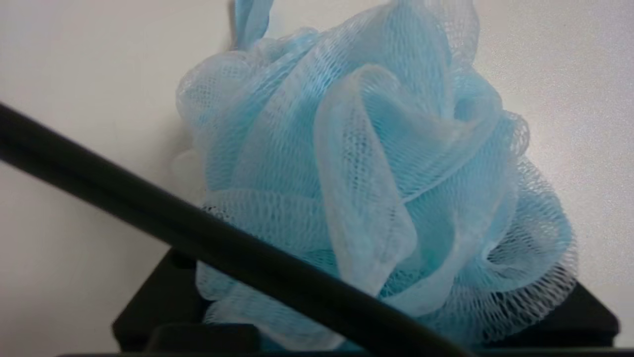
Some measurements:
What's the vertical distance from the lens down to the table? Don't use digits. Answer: One hundred fifty-five millimetres.
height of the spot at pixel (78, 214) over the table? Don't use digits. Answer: Zero millimetres.
